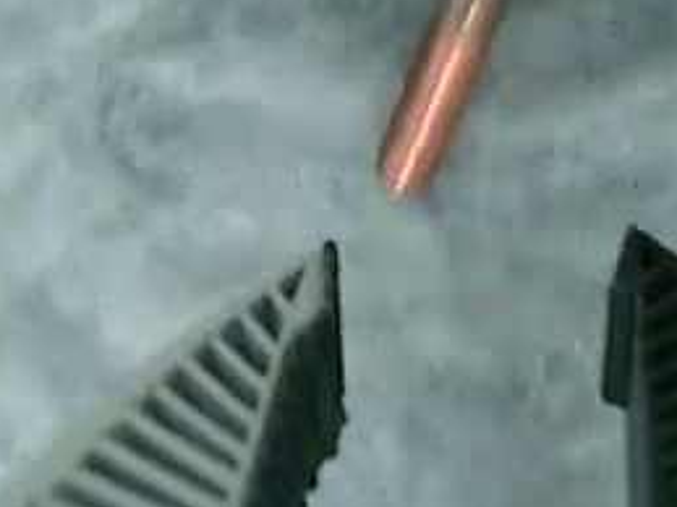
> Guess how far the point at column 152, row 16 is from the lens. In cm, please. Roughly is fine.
Maybe 19 cm.
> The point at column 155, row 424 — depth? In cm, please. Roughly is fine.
Roughly 10 cm from the viewpoint.
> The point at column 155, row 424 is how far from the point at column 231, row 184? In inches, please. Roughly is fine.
approx 4 in
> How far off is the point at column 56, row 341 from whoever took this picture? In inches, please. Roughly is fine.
I'd estimate 8 in.
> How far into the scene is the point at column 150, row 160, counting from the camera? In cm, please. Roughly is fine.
The depth is 19 cm.
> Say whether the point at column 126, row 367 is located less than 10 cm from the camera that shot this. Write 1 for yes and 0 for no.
0
